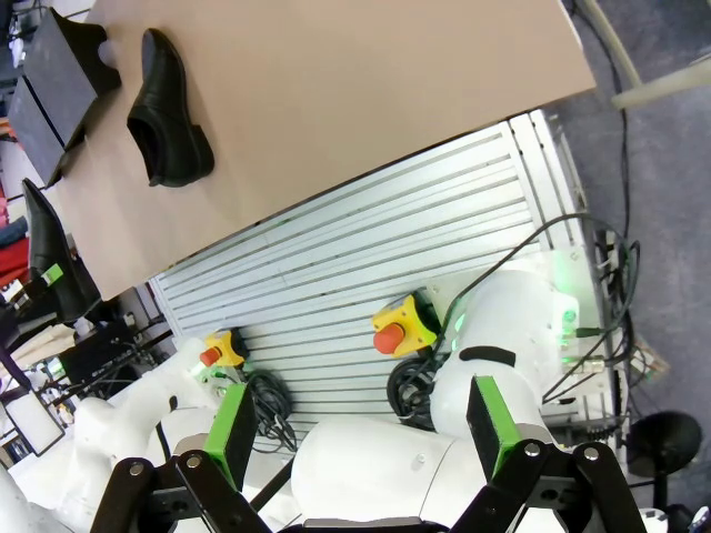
the surface at (686, 374) rearward offset from the red stop button at (397, 329) (cm) = 47.2
range to the surface at (567, 354) (cm) = 51.4
direct distance the surface at (686, 374)–the red stop button at (397, 329) (cm) = 125.6
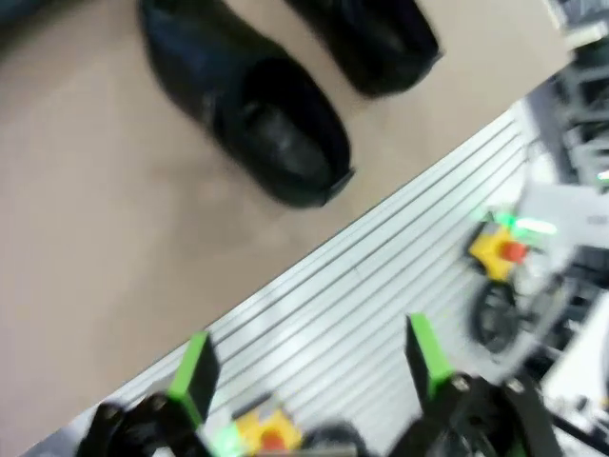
range to the surface at (345, 78) (cm) = 34.1
direct distance the ribbed panel at (381, 276)–the surface at (144, 343) (cm) = 36.9
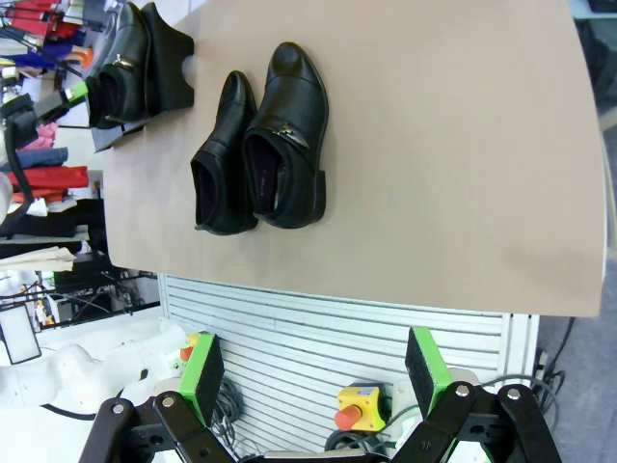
range to the white slatted panel at (337, 329) (cm) = 65.9
direct distance the white slatted panel at (337, 329)–the red button at (357, 410) (cm) = 16.3
